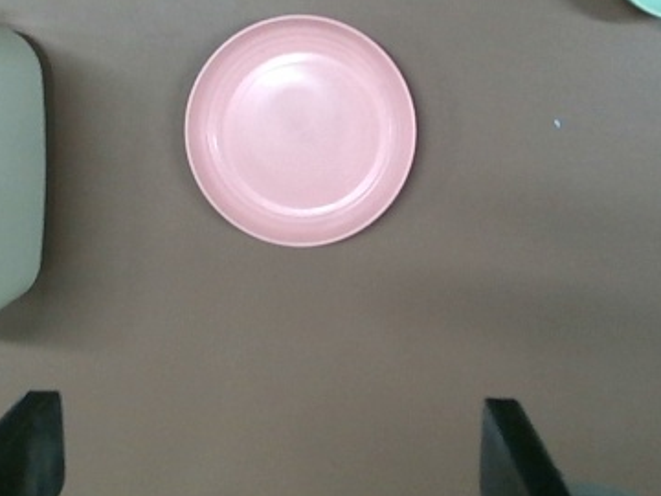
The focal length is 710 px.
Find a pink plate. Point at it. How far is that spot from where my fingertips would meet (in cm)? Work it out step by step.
Where the fingertips would meet: pixel (273, 436), depth ≈ 16.4 cm
Pink plate: pixel (302, 109), depth ≈ 62.6 cm
Forward = object depth - fingertip depth = 62.6 - 16.4 = 46.2 cm
Right of the fingertips ≈ -0.4 cm
Down from the fingertips ≈ -11.3 cm
Distance = sqrt(forward^2 + right^2 + down^2) = sqrt(46.2^2 + (-0.4)^2 + (-11.3)^2) = 47.6 cm
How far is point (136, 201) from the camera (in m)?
0.65
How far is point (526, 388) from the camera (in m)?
0.65
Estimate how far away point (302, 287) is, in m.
0.65
